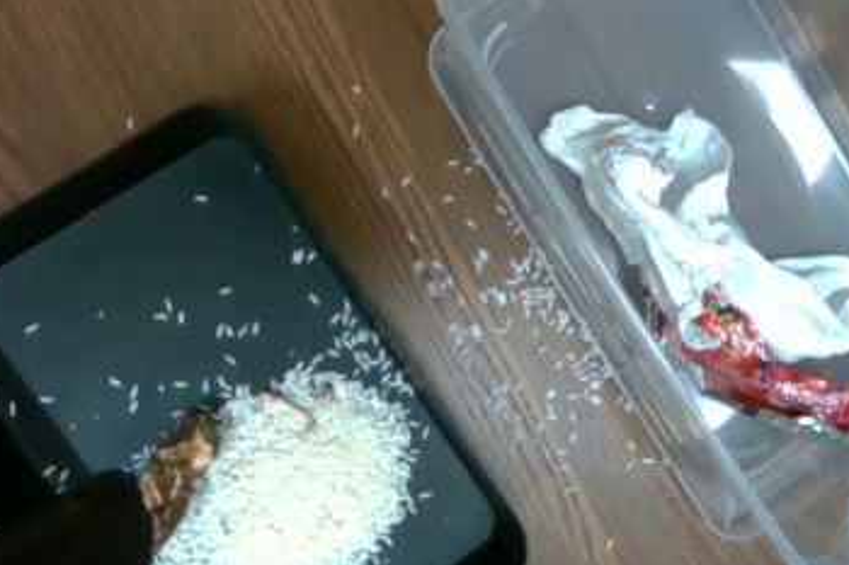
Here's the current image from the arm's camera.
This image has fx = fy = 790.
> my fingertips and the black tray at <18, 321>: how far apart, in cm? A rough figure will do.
approx. 36 cm
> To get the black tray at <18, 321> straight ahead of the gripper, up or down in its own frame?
down
